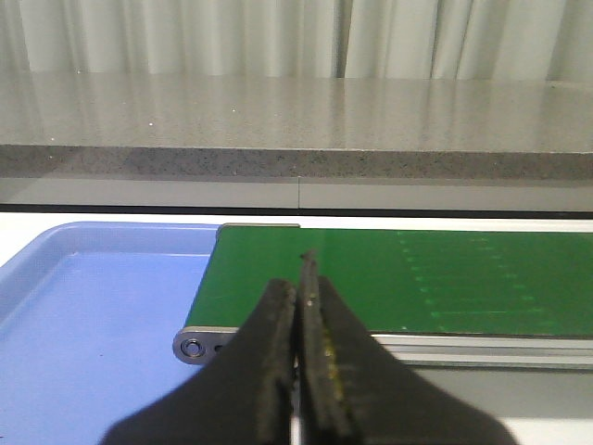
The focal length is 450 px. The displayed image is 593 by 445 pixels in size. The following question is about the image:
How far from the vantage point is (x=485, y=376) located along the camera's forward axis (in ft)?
1.188

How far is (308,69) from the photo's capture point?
1113mm

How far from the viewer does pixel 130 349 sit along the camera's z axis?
37.8cm

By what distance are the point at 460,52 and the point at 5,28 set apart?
3.459ft

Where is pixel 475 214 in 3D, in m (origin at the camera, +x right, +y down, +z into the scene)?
(0.244, 0.017, 0.623)

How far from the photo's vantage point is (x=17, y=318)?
16.17 inches

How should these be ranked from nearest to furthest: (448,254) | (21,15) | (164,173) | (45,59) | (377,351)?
(377,351) → (448,254) → (164,173) → (21,15) → (45,59)

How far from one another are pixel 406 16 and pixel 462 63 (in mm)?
180

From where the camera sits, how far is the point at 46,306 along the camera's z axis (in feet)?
1.403

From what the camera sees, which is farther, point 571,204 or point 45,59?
point 45,59

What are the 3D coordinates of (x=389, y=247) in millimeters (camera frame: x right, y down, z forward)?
(83, 42, 410)

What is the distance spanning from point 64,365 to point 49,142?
0.345 m

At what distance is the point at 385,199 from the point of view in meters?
0.619

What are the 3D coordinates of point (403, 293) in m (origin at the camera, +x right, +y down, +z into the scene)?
(0.081, 0.069, 0.346)

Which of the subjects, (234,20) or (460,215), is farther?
(234,20)

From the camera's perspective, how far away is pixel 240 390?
66 millimetres

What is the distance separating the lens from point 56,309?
424 mm

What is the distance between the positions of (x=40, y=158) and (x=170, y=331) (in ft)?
1.120

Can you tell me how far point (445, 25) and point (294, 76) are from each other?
368mm

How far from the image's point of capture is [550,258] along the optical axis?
389mm

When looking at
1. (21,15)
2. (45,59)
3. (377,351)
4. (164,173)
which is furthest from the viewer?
(45,59)

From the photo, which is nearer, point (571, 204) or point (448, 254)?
point (448, 254)

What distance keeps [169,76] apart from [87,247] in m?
0.675
